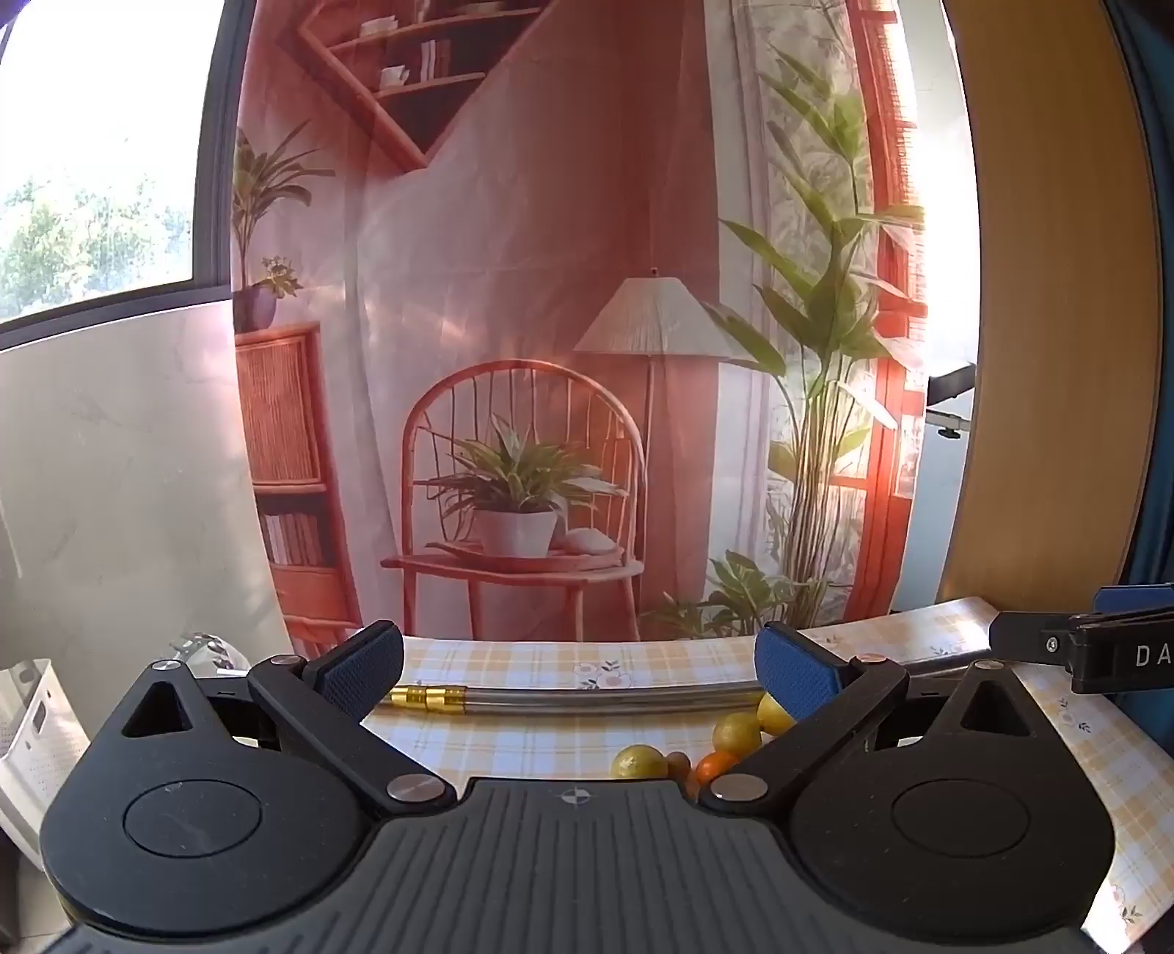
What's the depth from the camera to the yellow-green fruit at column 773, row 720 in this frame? 45.8 cm from the camera.
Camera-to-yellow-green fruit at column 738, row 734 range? I'd estimate 43.9 cm.
